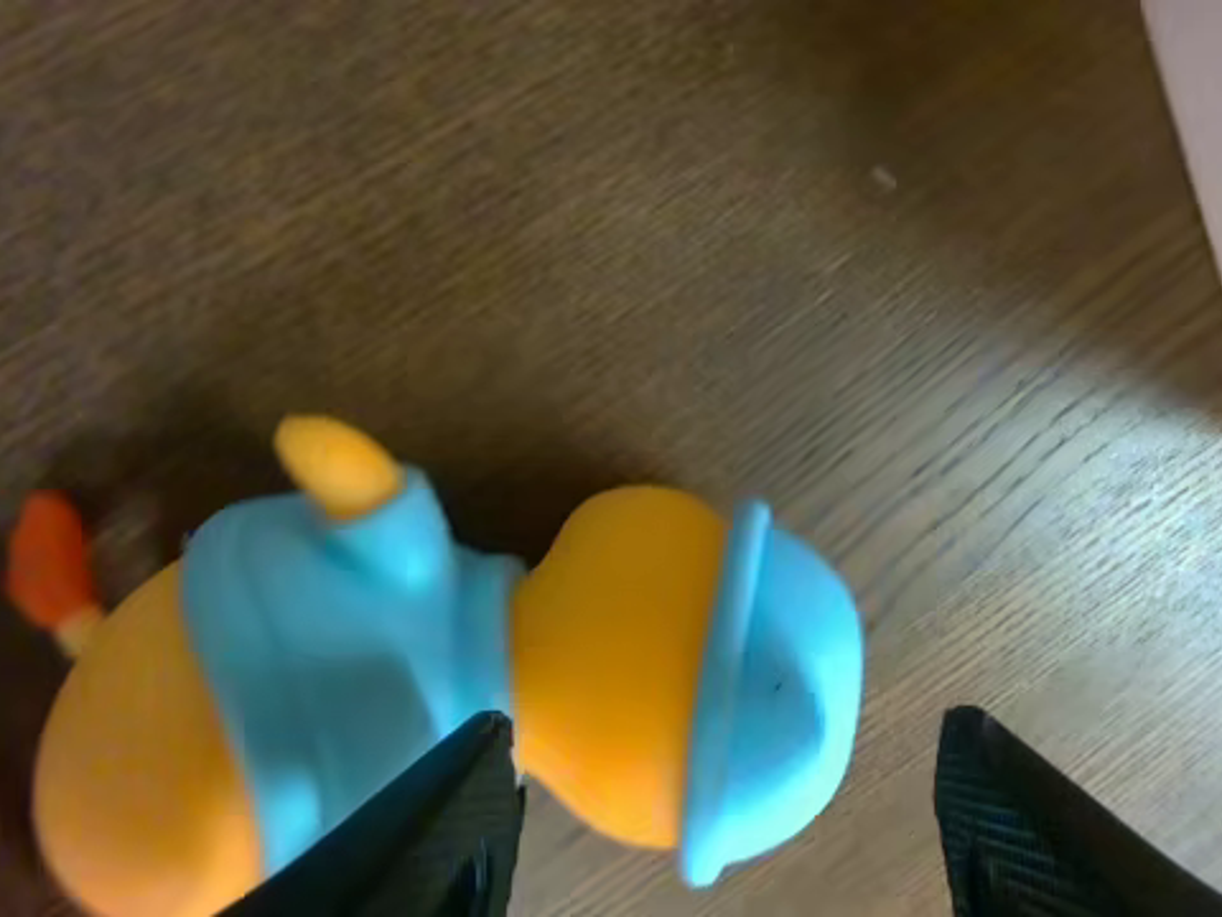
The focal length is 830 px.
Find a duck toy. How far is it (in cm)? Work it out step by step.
Position in the image: (334, 632)
Opposite edges: (67, 678), (857, 630)
Span in pixels = √((857 − 67)² + (678 − 630)²) = 791 px
True span ≈ 9.9 cm
Distance = focal length × true span / span in pixels = 830 × 9.9 / 791 = 10.4 cm
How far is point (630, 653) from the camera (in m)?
0.105
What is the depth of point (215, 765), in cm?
9.3
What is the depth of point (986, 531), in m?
0.166
